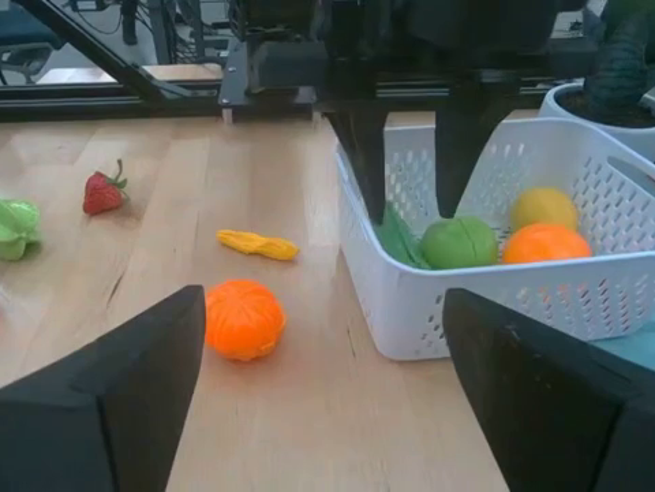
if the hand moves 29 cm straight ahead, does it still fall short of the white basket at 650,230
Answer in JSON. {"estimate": false}
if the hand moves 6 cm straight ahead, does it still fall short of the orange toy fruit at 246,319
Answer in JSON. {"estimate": true}
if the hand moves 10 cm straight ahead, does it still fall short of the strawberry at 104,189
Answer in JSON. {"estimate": true}
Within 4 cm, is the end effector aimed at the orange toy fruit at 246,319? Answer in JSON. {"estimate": false}
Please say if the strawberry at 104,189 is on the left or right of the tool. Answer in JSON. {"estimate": "left"}
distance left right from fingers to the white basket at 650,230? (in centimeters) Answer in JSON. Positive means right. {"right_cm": 22.2}
